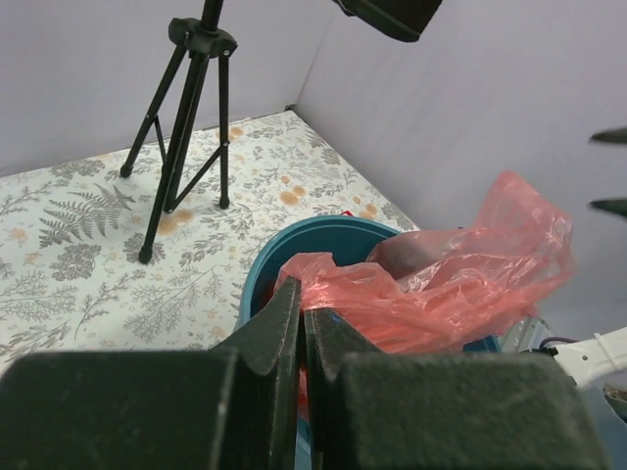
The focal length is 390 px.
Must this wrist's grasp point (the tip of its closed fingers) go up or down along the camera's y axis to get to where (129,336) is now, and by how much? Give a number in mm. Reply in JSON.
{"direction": "down", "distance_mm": 109}

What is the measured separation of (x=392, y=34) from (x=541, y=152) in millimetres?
561

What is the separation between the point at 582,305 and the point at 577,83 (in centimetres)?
44.4

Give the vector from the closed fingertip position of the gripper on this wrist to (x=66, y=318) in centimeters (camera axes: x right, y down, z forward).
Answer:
(-30.1, 8.3, 33.1)

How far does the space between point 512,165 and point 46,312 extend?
0.83 m

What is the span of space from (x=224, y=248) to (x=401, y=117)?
513 millimetres

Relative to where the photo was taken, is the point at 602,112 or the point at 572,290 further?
the point at 572,290

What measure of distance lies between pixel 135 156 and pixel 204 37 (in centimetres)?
27.4

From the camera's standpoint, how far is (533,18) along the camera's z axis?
2.163 feet

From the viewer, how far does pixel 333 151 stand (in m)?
0.97

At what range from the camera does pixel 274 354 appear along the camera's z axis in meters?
0.07

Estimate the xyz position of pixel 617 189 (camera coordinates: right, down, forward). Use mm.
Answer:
(558, -88, 679)

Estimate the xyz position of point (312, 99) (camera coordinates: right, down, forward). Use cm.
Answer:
(1.6, -36.5, 100.6)

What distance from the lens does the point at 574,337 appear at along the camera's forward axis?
0.83 meters

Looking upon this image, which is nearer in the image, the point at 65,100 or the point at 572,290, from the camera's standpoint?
the point at 65,100

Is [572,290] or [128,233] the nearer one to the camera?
[128,233]

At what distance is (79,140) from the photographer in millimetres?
628

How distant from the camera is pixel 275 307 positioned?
4.22 inches

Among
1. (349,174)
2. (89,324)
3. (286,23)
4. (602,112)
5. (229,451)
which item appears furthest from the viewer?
(349,174)

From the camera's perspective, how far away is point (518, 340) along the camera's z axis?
2.626ft

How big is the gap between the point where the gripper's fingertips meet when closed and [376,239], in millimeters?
266

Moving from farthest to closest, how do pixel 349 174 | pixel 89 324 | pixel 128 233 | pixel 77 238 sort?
pixel 349 174, pixel 128 233, pixel 77 238, pixel 89 324

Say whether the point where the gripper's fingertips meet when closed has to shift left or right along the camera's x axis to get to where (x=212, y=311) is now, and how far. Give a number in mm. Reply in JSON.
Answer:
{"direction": "left", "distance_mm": 137}

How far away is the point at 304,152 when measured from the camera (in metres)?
0.91

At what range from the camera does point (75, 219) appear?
1.870ft

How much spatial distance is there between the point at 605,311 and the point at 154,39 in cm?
98.5

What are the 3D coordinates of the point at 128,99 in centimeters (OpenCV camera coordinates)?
(-29.9, -23.5, 64.3)
